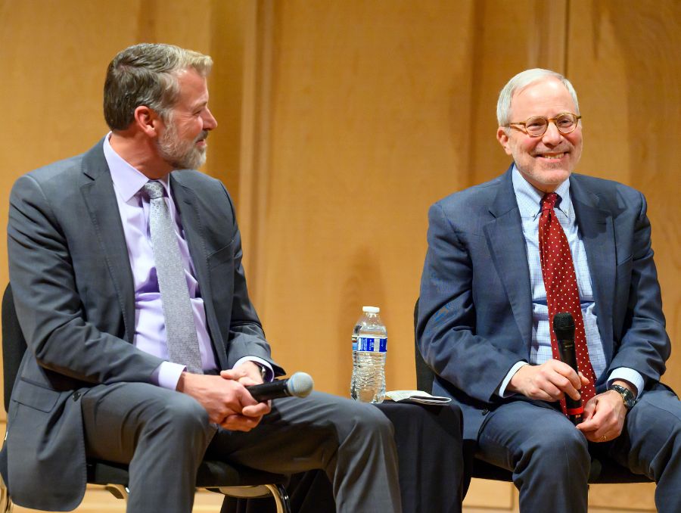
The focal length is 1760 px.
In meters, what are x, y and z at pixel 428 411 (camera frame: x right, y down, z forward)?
(0.23, 0.40, 4.57)

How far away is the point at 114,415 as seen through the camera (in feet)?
13.1

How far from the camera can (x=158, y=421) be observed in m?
3.83

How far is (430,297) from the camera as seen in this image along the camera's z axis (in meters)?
5.18

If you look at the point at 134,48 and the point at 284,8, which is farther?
the point at 284,8

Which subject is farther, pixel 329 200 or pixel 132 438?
pixel 329 200

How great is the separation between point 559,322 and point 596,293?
0.81 meters

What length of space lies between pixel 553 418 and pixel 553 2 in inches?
119

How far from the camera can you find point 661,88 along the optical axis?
720 centimetres

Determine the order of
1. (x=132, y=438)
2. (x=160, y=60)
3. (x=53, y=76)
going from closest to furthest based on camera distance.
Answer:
1. (x=132, y=438)
2. (x=160, y=60)
3. (x=53, y=76)

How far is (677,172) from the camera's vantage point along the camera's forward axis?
7187mm

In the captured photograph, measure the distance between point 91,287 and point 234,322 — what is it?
82cm

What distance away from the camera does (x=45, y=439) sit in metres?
4.12

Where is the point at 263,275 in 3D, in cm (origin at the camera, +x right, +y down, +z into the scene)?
(-32, 8, 737)

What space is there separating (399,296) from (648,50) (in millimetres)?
1433

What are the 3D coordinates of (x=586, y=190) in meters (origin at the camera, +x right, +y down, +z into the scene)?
(0.76, -0.20, 5.40)

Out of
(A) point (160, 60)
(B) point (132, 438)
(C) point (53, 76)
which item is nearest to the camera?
(B) point (132, 438)

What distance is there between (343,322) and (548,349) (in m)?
2.43

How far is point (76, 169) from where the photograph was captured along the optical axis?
181 inches

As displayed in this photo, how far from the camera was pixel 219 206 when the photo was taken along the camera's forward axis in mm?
5129

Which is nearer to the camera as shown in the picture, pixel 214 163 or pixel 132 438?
pixel 132 438

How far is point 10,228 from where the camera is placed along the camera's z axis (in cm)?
450

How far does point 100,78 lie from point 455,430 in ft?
10.3
